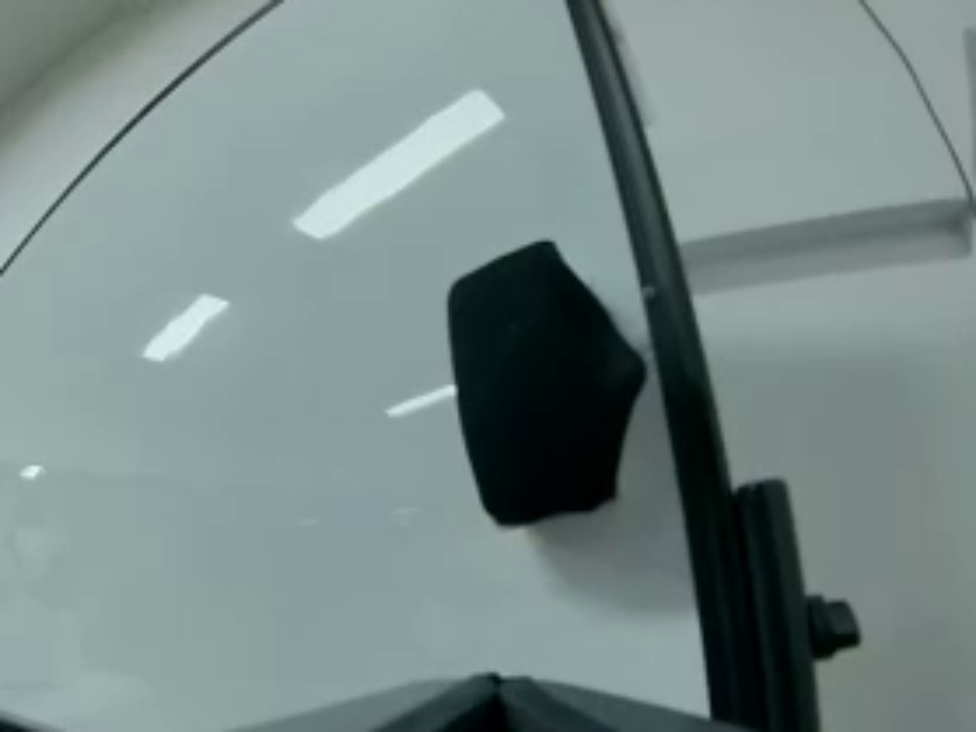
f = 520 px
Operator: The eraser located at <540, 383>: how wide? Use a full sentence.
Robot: For the eraser located at <540, 383>, the width is 7.4 cm.
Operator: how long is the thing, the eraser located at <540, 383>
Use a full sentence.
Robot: Judging from the image, the eraser located at <540, 383> is about 10.8 cm long.
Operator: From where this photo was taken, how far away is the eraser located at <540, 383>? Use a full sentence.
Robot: In this image, the depth of the eraser located at <540, 383> is roughly 19.1 cm.
